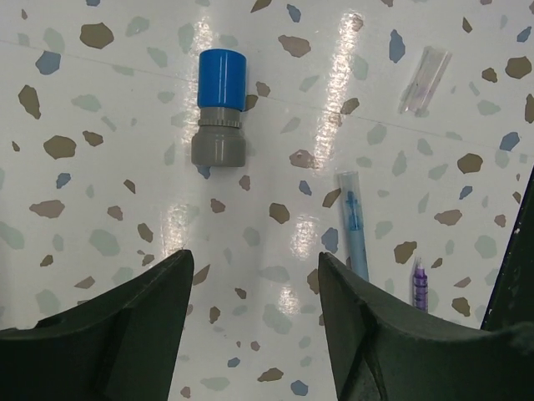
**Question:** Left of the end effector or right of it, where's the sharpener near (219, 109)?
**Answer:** Left

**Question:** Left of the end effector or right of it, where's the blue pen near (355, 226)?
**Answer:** Right

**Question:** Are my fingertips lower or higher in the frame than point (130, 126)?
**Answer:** Lower

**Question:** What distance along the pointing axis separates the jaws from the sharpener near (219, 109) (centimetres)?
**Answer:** 7.9 centimetres

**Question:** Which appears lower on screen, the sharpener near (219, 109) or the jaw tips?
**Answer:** The jaw tips

